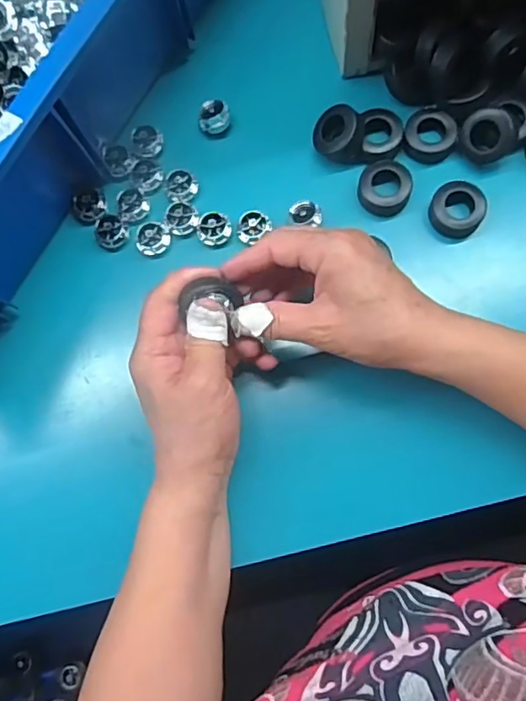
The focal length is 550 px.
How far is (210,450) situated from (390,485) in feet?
0.480

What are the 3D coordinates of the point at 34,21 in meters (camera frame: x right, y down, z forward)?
(-0.151, -0.218, 0.366)

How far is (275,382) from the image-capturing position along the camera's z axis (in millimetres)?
404

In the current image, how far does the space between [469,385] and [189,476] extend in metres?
0.168

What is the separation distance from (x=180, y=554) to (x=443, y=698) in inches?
5.99

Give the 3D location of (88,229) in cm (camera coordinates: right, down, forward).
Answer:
(-13.4, -9.3, 42.4)

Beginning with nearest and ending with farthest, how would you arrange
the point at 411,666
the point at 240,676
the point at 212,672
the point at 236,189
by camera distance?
1. the point at 411,666
2. the point at 212,672
3. the point at 236,189
4. the point at 240,676

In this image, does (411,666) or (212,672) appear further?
(212,672)

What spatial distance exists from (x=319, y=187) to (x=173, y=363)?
19.0 cm

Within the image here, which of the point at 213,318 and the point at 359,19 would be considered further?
the point at 359,19

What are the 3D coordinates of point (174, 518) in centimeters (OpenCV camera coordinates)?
(-5.1, 9.7, 32.1)

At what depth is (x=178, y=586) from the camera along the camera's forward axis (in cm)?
31.8

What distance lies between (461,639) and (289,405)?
0.595ft

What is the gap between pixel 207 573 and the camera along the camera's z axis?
0.337m

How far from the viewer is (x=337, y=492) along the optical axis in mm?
399

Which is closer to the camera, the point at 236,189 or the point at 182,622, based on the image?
the point at 182,622

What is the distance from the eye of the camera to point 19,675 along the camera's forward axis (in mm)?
613

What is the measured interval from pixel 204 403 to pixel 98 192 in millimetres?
209

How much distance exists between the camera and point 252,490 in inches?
15.58

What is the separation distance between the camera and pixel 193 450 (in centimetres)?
32.0

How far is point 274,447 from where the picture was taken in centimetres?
40.3

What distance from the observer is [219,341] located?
0.334m

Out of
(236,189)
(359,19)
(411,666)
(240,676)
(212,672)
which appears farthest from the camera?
(240,676)
